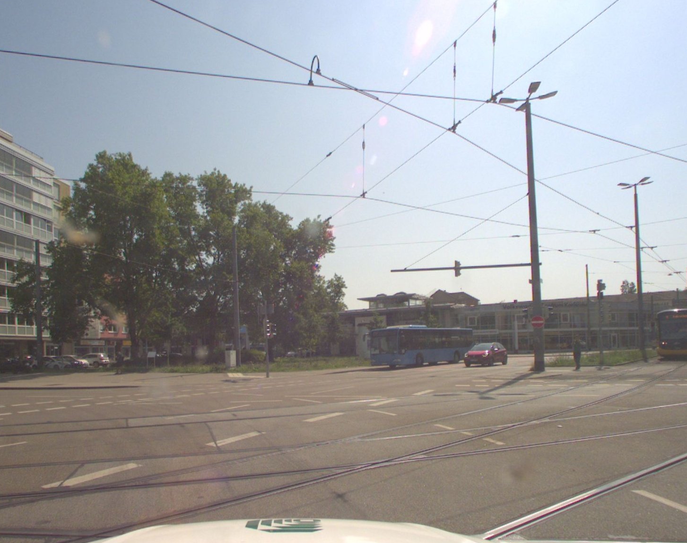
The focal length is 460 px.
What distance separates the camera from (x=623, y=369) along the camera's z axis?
24.1 m

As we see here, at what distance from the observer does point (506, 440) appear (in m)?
7.24

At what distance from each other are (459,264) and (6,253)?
141 feet

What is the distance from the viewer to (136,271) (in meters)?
44.2

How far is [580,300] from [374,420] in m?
72.2

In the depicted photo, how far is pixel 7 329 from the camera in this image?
135 ft

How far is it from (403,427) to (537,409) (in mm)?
3891

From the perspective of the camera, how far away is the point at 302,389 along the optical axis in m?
15.7

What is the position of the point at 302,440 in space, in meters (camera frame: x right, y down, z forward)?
(-0.69, 2.76, 7.30)

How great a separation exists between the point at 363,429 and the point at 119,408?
725 centimetres

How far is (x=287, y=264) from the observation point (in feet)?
164

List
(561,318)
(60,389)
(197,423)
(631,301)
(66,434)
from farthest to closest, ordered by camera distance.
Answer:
1. (631,301)
2. (561,318)
3. (60,389)
4. (197,423)
5. (66,434)

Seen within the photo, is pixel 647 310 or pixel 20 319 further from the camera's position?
pixel 647 310

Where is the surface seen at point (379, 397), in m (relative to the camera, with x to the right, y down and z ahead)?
(1.01, 3.65, 13.32)

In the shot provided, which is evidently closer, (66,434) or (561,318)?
(66,434)

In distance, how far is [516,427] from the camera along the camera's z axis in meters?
8.51

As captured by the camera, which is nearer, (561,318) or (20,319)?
(20,319)

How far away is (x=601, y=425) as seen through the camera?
8534 millimetres

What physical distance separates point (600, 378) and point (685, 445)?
41.6ft

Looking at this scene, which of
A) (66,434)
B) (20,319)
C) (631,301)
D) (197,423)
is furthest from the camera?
(631,301)

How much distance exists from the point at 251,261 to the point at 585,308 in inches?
2136

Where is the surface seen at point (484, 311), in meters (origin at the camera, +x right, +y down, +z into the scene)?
(20.99, 6.43, 73.70)

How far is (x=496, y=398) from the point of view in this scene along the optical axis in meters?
12.9
